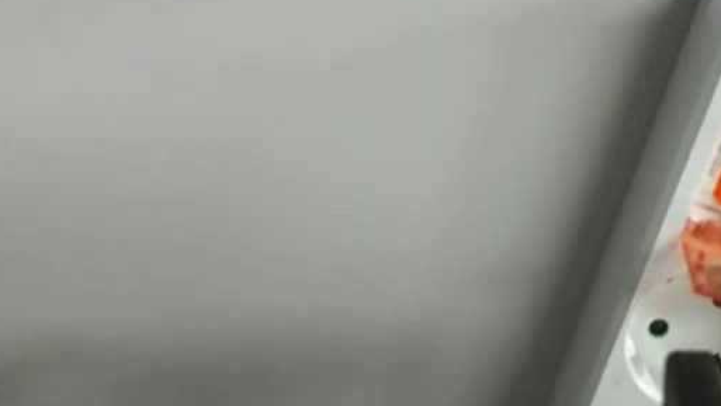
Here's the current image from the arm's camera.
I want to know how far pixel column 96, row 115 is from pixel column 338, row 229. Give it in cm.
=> 7
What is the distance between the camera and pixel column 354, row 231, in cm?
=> 29
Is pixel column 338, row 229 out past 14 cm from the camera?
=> Yep.
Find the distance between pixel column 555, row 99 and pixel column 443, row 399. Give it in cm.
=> 10
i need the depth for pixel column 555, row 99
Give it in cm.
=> 27
